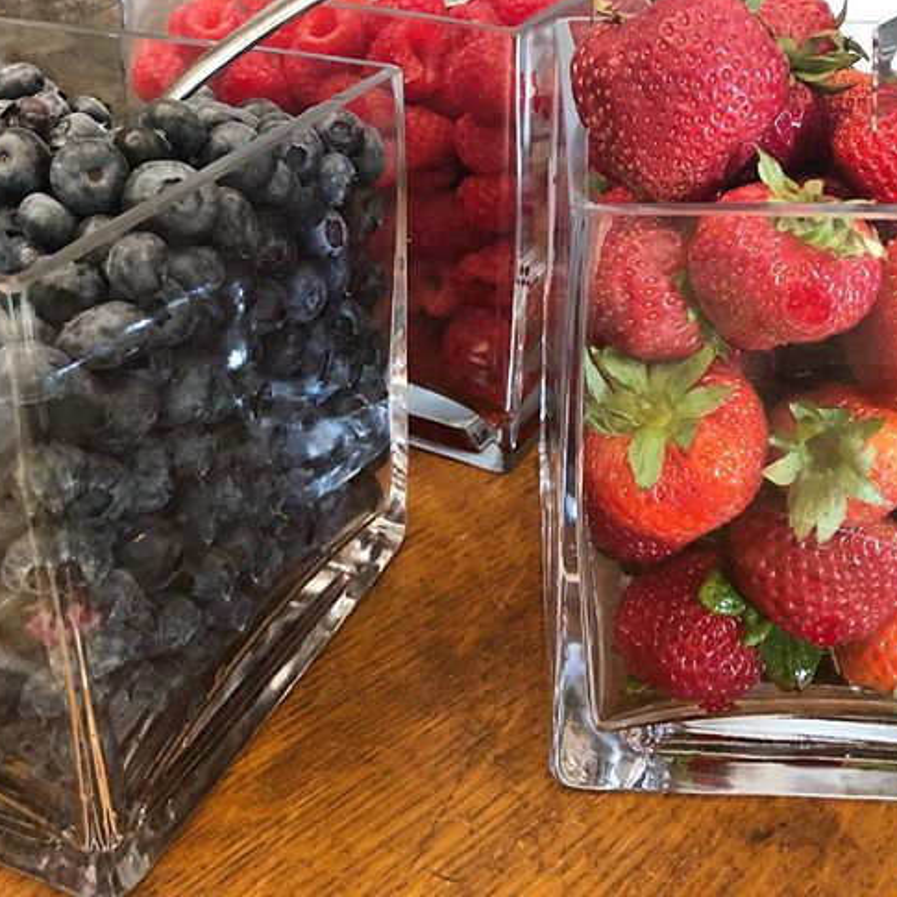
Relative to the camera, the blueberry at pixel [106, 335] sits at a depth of 36.0 cm.
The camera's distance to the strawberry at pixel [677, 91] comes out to 38.4 cm.
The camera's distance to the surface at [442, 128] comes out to 50.0 cm.
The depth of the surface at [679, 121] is 38.4 cm.
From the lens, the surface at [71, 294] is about 35.5 cm away.
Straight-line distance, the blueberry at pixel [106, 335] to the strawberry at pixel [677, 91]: 12.2 cm.
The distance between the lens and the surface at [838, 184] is 39.9 cm.
